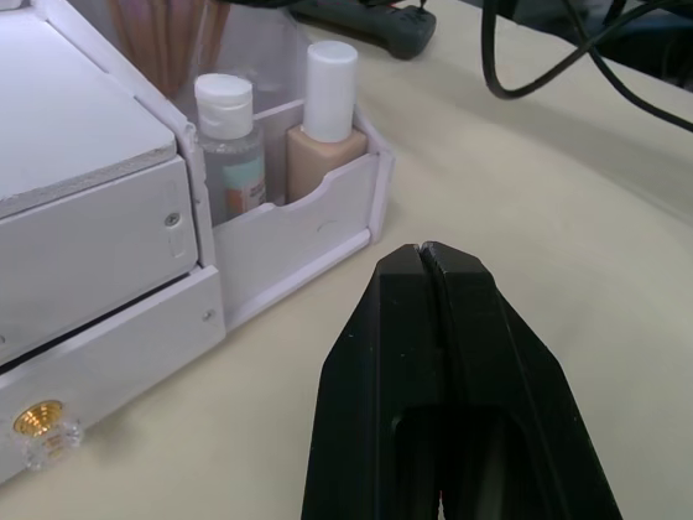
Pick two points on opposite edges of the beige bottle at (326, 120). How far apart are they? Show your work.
Actual size ≈ 6.5 cm
Edges: (326, 41), (326, 172)
Size in the image = 172 - 41 = 131 px
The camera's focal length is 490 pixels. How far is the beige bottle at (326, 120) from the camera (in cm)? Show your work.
Distance = focal length · actual size / size in the image = 490 · 6.5 / 131 = 24.3 cm
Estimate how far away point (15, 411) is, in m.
0.162
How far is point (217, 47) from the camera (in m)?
0.259
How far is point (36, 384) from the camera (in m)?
0.163
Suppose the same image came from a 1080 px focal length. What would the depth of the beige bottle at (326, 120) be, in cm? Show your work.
Distance = focal length · actual size / size in the image = 1080 · 6.5 / 131 = 53.6 cm
